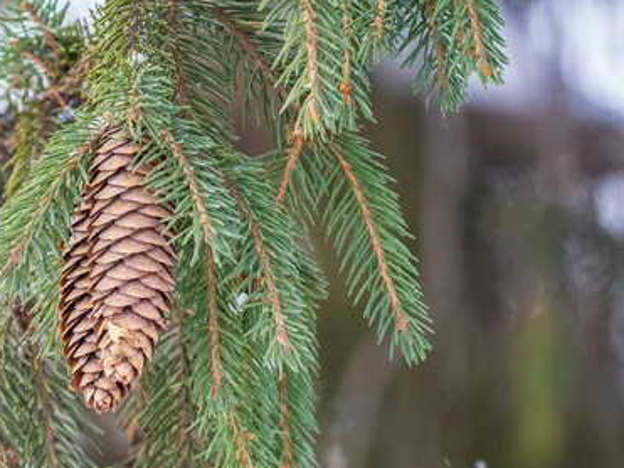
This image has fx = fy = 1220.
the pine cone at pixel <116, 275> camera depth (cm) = 45.3
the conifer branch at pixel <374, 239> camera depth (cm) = 48.3
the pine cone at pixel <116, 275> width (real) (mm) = 40
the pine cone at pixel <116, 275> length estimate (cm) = 10.2
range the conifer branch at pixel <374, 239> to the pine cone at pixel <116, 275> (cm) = 10.7
